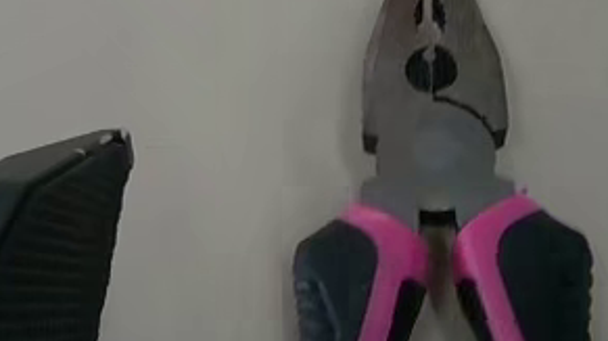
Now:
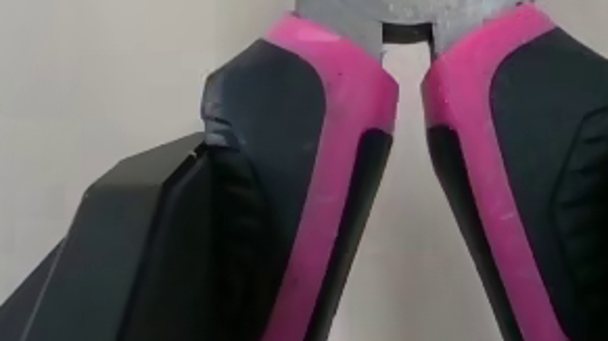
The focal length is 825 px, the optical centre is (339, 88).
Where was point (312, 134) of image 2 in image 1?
moved
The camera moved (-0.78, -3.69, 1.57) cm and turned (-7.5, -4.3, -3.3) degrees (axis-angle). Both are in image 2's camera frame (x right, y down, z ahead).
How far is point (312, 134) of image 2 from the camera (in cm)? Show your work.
Match in image 1: it moved, so can't triangulate
Depth by eye ≈ 8.3 cm
